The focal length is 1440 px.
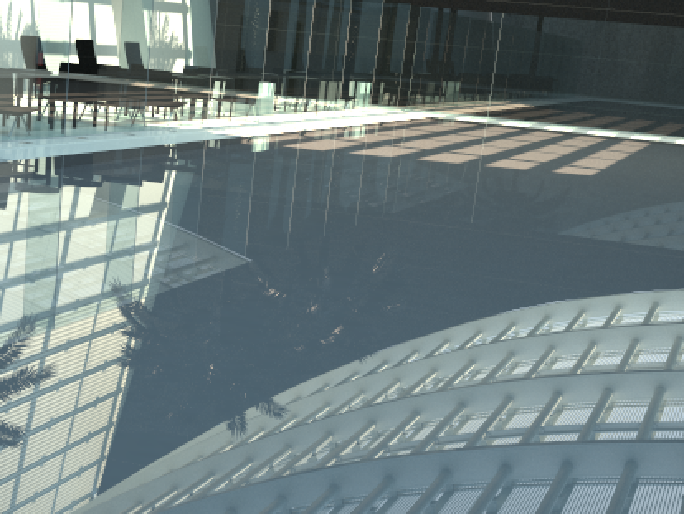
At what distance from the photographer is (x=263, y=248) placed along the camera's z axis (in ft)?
39.3

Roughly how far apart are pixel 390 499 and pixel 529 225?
1041 centimetres

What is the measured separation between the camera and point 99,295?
916 cm

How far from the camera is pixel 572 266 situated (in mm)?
12835

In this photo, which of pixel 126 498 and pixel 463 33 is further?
pixel 463 33

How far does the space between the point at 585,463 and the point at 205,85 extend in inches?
788

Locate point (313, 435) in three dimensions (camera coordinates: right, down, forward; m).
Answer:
(-0.12, 0.78, 6.35)

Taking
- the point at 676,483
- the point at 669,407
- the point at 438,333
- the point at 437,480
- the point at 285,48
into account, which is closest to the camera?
the point at 437,480

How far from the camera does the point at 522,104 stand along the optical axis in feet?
131

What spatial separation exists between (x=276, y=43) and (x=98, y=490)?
80.3 ft

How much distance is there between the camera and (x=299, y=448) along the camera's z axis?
20.1ft

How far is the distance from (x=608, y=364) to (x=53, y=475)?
14.0ft

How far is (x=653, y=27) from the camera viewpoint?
38986mm

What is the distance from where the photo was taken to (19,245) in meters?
10.8

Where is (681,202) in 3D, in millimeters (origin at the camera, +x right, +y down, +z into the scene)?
(4522, -655, 20480)

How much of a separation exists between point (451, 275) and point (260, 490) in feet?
20.7

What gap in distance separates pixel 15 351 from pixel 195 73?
718 inches

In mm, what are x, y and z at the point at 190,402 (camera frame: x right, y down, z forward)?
(-698, 667, 6689)

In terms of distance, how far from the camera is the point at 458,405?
23.7 feet

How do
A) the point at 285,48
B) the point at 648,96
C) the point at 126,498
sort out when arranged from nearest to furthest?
the point at 126,498, the point at 285,48, the point at 648,96

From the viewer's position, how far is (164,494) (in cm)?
526

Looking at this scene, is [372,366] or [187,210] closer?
[372,366]

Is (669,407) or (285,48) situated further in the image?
(285,48)
